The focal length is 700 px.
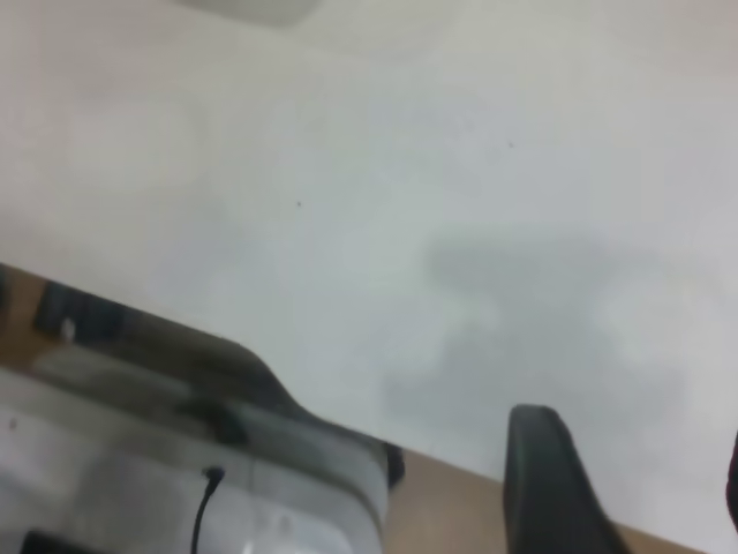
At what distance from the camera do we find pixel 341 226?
0.394 meters

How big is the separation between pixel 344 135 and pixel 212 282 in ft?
0.366

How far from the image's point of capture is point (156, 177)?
0.401m

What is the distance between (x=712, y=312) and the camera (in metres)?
0.381

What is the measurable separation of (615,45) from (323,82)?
15.8cm

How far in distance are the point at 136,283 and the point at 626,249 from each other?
27.4cm

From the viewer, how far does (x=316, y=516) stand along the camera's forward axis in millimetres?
416

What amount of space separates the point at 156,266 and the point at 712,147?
0.312m

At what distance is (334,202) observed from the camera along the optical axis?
39.4 cm

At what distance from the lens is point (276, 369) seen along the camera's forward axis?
39.9 cm

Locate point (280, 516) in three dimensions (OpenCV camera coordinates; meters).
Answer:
(-0.048, 0.136, 0.411)

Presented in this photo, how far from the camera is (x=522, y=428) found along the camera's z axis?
11.4 cm

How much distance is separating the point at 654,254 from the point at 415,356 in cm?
14.0

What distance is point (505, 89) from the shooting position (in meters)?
0.385

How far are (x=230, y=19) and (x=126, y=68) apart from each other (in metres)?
0.065

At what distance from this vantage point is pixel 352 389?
39.6 centimetres

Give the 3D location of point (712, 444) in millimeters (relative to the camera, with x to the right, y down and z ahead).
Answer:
(189, 88, 383)

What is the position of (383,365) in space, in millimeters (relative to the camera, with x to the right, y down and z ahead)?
(12, 46, 395)
